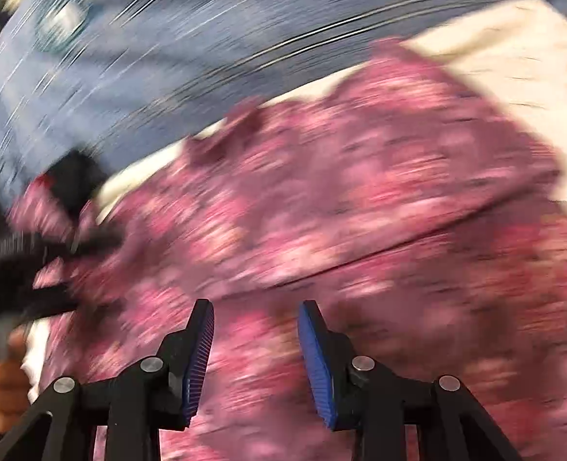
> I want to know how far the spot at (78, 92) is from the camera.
31.9 centimeters
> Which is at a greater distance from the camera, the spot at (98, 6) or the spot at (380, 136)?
The spot at (98, 6)
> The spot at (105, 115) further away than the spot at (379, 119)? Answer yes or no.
Yes
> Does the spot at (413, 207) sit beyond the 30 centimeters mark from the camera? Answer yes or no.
No
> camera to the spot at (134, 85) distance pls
31.7 centimeters
